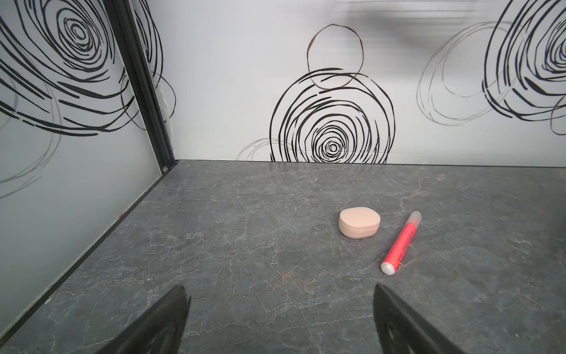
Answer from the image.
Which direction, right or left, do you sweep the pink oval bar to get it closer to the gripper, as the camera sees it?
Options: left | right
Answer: left
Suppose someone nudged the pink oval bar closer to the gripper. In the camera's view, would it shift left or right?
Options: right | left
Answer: left
